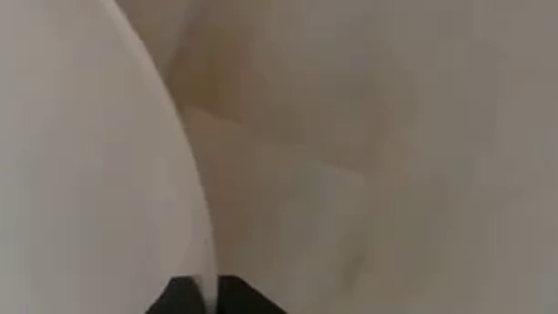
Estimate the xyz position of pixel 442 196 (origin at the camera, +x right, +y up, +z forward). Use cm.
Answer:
(3.2, -0.8, 12.6)

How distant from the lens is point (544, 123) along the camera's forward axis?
0.127 metres

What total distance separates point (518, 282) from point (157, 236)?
7.4cm

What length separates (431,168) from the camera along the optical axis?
12.5 cm

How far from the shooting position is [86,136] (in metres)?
0.110

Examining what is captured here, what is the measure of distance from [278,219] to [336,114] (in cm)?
2.4

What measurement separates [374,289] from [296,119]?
39 millimetres

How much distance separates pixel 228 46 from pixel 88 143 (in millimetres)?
33

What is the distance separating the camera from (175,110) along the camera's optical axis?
0.117 m

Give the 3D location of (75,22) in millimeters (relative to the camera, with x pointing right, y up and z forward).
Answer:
(-38, 25, 107)

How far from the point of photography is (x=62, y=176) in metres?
0.111

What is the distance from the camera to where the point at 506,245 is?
0.129 m

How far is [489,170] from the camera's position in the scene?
127 millimetres

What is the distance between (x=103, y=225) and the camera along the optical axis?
112 millimetres

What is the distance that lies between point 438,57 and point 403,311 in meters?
0.051

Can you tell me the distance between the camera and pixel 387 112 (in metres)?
0.123

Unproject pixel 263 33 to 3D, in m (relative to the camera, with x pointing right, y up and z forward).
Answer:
(-0.004, 0.024, 0.118)
